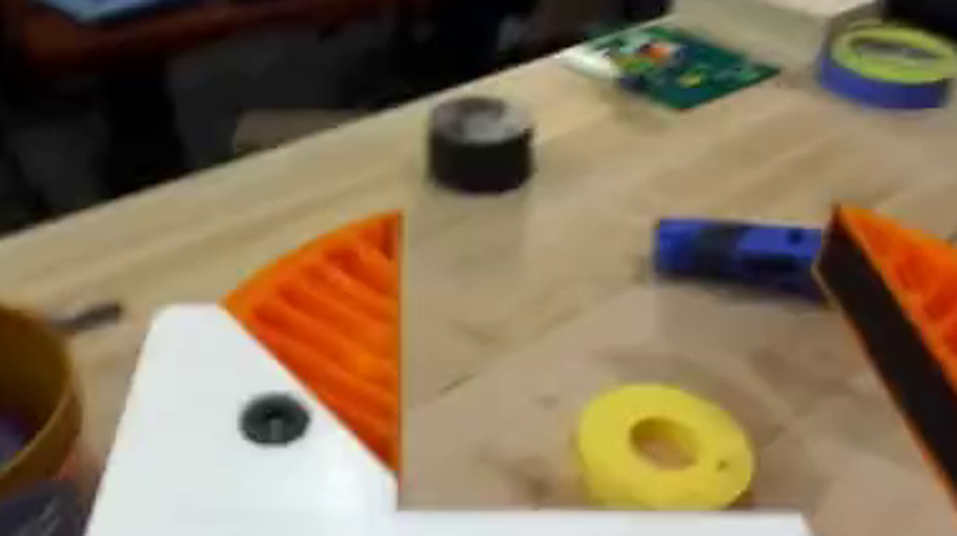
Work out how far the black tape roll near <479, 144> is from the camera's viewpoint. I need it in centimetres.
70.6
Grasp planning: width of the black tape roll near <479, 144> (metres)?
0.079
